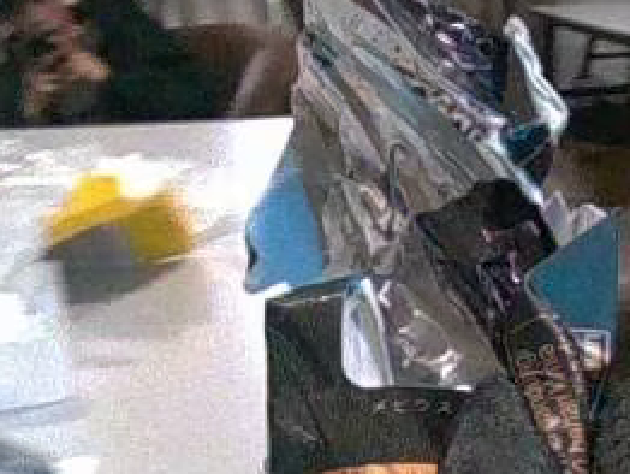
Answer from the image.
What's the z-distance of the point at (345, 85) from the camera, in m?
~0.149 metres.
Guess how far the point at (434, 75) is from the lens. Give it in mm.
~139 millimetres.
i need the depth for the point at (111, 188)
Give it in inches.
~23.2 inches.
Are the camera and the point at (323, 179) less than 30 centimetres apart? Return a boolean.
True
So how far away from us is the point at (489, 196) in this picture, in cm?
~12.3 centimetres.
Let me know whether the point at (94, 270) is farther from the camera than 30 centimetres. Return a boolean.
True
